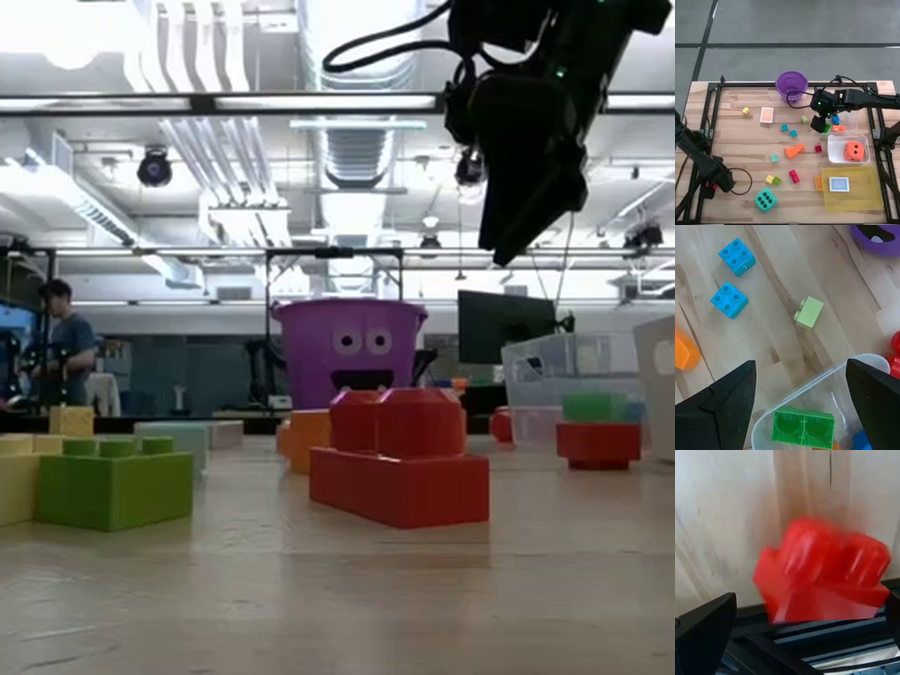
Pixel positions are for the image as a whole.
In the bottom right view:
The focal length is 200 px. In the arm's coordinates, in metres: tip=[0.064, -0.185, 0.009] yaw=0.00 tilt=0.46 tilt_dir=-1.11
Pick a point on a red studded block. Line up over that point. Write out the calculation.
Red studded block: at (822, 570)
Spot straight below the gripper: (809, 599)
Offset right in the image ~ 0.002 m
Offset up in the image ~ 0.028 m
Image right, in the arm's axes = (cos(yaw), sin(yaw)) = (cos(0.00), sin(0.00)) = (1.000, 0.000)
Image up, in the arm's axes = (-sin(yaw), cos(yaw)) = (0.000, 1.000)
Move = offset right * image right + offset up * image up = 0.002 * (1.000, 0.000) + 0.028 * (0.000, 1.000) = (0.002, 0.028) m
Target = tip + move = (0.064, -0.185) + (0.002, 0.028) = (0.066, -0.157) m
Distance to move = sqrt(0.002**2 + 0.028**2) = 0.028 m
Lined up already (within 0.02 m)? 0.028 >= 0.02, so no
